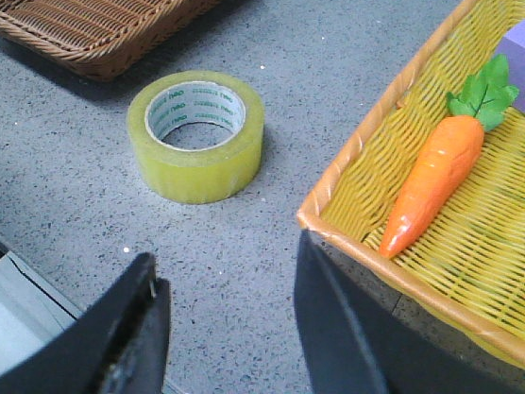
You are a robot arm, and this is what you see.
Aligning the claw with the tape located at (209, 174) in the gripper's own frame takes 1.3 centimeters left and 6.4 centimeters down.
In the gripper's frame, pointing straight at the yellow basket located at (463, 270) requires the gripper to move down.
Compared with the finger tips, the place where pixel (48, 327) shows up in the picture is lower.
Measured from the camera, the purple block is 38.5 centimeters away.
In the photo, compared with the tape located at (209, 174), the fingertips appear lower.
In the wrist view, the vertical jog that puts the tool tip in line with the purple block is 2.0 centimeters up.
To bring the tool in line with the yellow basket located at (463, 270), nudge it right.
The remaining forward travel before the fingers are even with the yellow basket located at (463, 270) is 17.8 centimeters.
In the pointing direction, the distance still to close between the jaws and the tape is 22.3 centimeters.
